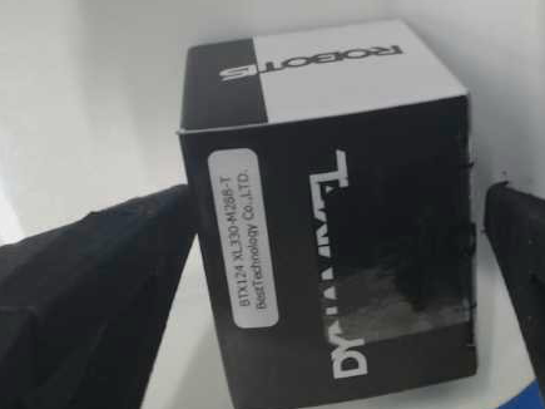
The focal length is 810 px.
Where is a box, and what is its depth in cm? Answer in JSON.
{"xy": [332, 220], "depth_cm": 13.5}
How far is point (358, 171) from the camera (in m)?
0.132
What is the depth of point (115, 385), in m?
0.123
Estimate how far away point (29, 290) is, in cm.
9.1
